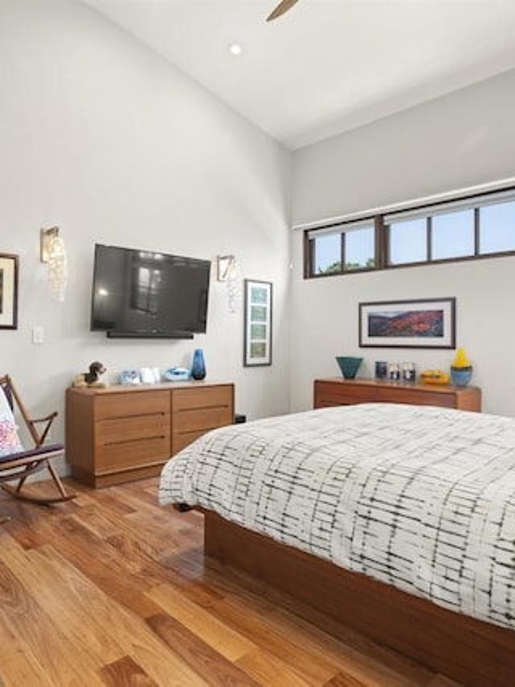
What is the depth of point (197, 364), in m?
4.457
